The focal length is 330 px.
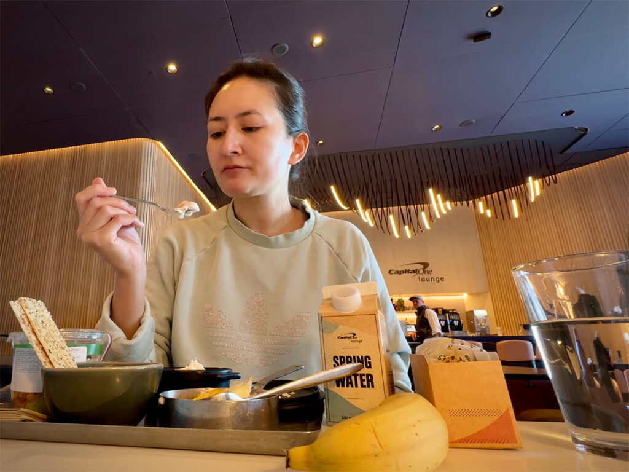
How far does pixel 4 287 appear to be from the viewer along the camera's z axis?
3834 millimetres

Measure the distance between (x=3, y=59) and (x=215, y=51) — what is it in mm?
1819

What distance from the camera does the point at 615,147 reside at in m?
5.00

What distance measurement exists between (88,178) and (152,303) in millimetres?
3976

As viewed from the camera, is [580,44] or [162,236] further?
[580,44]

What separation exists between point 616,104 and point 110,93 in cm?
560

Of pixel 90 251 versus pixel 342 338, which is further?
pixel 90 251

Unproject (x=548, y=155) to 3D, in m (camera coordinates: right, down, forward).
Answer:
(3.53, -1.22, 5.02)

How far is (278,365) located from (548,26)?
12.0 feet

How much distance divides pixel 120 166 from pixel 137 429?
437 cm

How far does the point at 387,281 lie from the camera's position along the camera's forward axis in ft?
22.1

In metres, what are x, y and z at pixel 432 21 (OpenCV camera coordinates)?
(0.98, -1.79, 2.79)

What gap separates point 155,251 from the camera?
102 centimetres

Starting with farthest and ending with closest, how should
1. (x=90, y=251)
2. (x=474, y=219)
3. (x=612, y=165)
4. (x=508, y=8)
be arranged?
(x=474, y=219), (x=612, y=165), (x=90, y=251), (x=508, y=8)

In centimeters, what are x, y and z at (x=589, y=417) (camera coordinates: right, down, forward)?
(29, 19, 35)

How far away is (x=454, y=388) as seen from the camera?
1.35 ft

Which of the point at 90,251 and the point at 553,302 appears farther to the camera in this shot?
the point at 90,251

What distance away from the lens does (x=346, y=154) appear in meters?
4.61

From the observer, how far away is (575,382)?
0.37 metres

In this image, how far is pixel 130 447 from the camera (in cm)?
37

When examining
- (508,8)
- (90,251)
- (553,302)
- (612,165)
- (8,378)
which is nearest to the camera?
(553,302)

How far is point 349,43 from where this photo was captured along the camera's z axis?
2.96 m

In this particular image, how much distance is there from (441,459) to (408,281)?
6.63 metres
